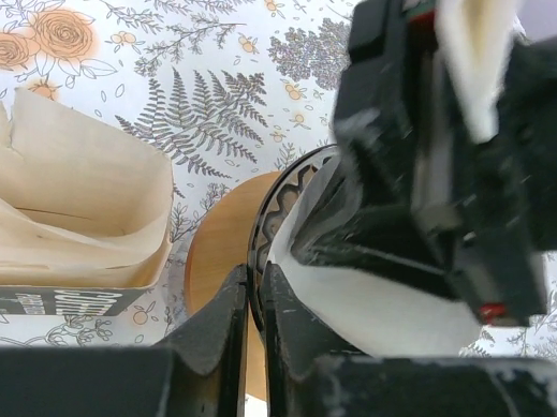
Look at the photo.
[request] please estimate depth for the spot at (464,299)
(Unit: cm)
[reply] 12.5
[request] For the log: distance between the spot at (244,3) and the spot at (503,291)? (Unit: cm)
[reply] 37.1
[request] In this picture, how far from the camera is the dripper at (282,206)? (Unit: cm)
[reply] 15.9
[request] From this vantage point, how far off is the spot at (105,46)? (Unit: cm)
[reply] 32.2
